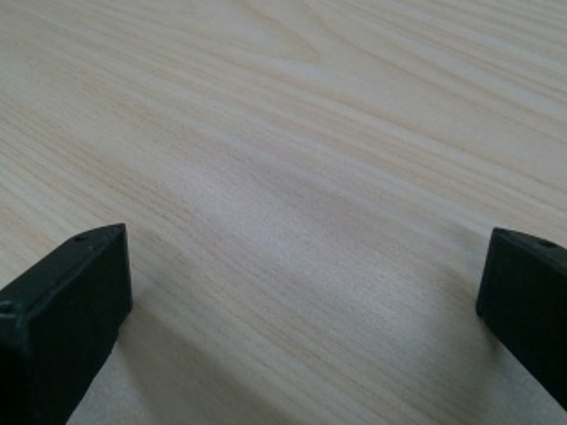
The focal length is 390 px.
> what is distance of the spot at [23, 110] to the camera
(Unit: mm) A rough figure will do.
127 mm
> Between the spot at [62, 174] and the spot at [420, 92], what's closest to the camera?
the spot at [62, 174]
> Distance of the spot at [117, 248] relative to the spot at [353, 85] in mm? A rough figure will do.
100 mm
